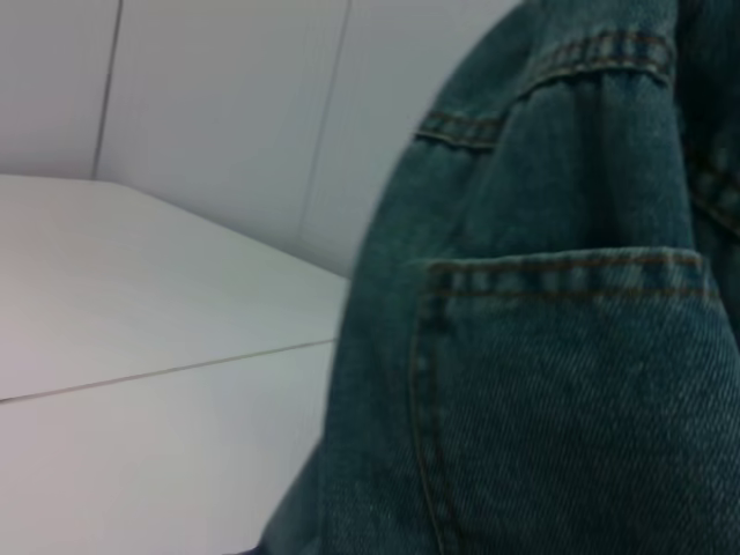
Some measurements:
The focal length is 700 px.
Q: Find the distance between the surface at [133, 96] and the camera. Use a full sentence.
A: The surface at [133, 96] lies at roughly 104.7 cm from the camera.
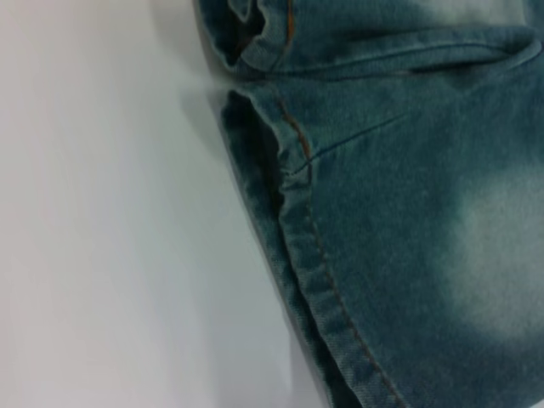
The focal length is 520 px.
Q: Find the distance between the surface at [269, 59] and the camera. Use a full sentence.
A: The surface at [269, 59] lies at roughly 21.2 cm from the camera.
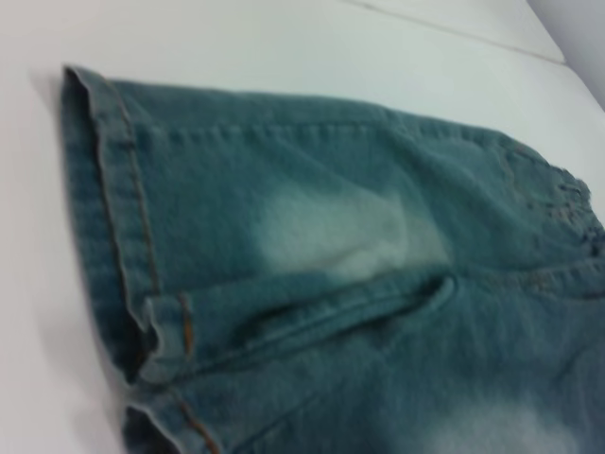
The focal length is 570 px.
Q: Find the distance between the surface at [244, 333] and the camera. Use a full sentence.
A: The surface at [244, 333] lies at roughly 26.1 cm from the camera.
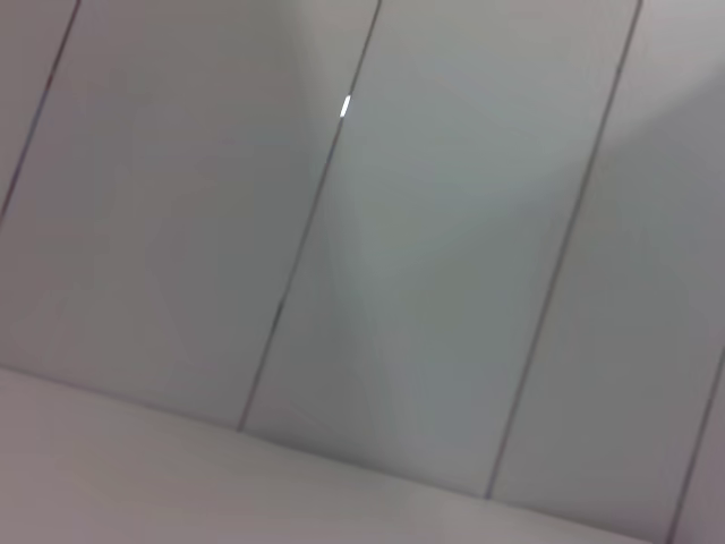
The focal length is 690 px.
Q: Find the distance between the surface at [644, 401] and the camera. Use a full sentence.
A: The surface at [644, 401] lies at roughly 106.2 cm from the camera.
